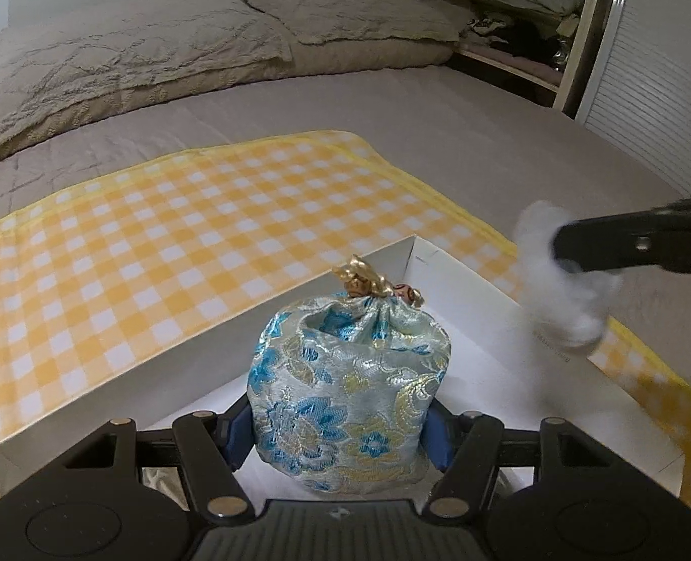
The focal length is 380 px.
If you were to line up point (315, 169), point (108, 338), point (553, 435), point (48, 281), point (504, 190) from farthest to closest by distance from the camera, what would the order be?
point (504, 190) → point (315, 169) → point (48, 281) → point (108, 338) → point (553, 435)

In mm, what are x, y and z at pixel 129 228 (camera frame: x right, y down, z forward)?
(-207, -53, 319)

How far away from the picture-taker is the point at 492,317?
25.8cm

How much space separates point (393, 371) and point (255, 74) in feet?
2.728

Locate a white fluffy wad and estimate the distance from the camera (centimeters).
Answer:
[564, 280], 12.6 centimeters

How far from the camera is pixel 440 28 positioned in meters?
1.069

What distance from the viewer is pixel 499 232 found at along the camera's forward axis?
42.0cm

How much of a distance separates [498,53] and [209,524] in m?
1.546

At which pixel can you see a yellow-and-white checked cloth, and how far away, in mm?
(138, 265), 286 mm

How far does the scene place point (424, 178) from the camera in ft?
1.627

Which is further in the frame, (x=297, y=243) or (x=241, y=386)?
(x=297, y=243)

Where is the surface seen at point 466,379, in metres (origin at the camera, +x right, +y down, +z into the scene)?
(0.085, 0.069, 0.248)

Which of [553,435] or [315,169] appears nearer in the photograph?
[553,435]

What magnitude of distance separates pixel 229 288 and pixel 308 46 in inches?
31.66

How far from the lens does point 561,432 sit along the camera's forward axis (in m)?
0.078

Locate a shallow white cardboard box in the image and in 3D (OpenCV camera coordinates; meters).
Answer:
(465,315), at (0.091, 0.026, 0.275)

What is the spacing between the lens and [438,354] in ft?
0.405

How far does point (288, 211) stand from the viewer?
37.9cm

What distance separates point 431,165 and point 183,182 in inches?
13.55

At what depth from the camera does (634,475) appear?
0.053 meters
